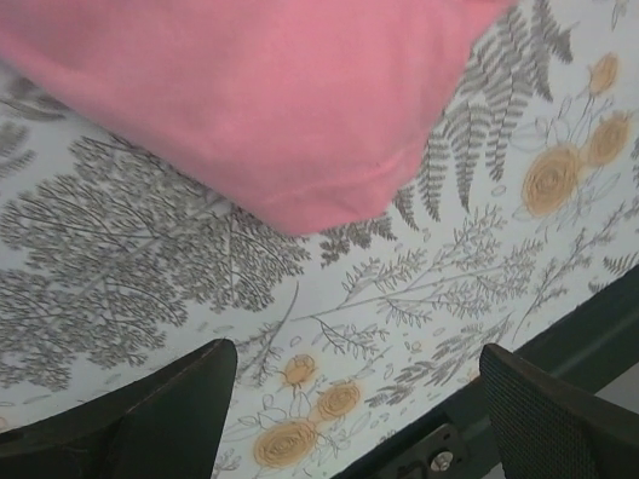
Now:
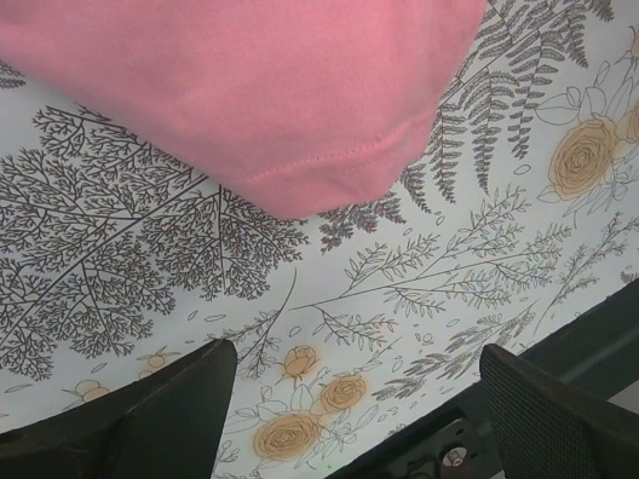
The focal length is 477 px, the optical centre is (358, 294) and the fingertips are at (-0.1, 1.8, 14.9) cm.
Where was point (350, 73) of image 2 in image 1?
[355, 109]
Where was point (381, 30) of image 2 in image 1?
[382, 73]
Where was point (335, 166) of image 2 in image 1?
[340, 188]
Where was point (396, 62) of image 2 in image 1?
[394, 99]
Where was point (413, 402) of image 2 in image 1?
[403, 408]
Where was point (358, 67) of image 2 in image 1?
[363, 104]
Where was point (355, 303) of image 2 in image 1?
[350, 313]
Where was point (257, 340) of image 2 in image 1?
[260, 350]
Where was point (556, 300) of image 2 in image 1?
[531, 309]
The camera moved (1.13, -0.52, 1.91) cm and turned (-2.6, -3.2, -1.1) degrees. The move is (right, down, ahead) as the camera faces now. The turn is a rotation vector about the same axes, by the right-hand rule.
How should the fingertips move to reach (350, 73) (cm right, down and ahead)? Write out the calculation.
Same point in image 1: (355, 109)
Lens distortion: small
Corrected for the turn = (355, 109) rotated by (2.6, 3.2, 1.1) degrees = (386, 84)
Disparity in x = 386 - 350 = 36 px
Pixels from centre = 386 - 358 = 28 px
Depth = (focal length * move right - pixels from centre * move ahead) / disparity = (477 * 1.13 - 28 * 1.91) / 36 = (539.01 - 53.48) / 36 = 485.53 / 36 = 13.5 cm
Right of the camera = (x - centre x) * depth / focal length = (350 - 358) * 13.5 / 477 = -0.2 cm
Down from the camera = (y - centre y) * depth / focal length = (73 - 294) * 13.5 / 477 = -6.3 cm
From the fingertips = (right, down, depth) - fingertips = (-0.2, -6.3, 13.5) - (-0.1, 1.8, 14.9) = (-0.1, -8.1, -1.4) cm
Between the fingers? no
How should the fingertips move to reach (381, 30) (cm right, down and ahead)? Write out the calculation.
Same point in image 1: (382, 73)
Lens distortion: small
Corrected for the turn = (382, 73) rotated by (2.6, 3.2, 1.1) degrees = (414, 46)
Disparity in x = 414 - 381 = 33 px
Pixels from centre = 414 - 358 = 56 px
Depth = (focal length * move right - pixels from centre * move ahead) / disparity = (477 * 1.13 - 56 * 1.91) / 33 = (539.01 - 106.96) / 33 = 432.05 / 33 = 13.1 cm
Right of the camera = (x - centre x) * depth / focal length = (381 - 358) * 13.1 / 477 = 0.6 cm
Down from the camera = (y - centre y) * depth / focal length = (30 - 294) * 13.1 / 477 = -7.3 cm
From the fingertips = (right, down, depth) - fingertips = (0.6, -7.3, 13.1) - (-0.1, 1.8, 14.9) = (0.7, -9.1, -1.8) cm
Between the fingers? no
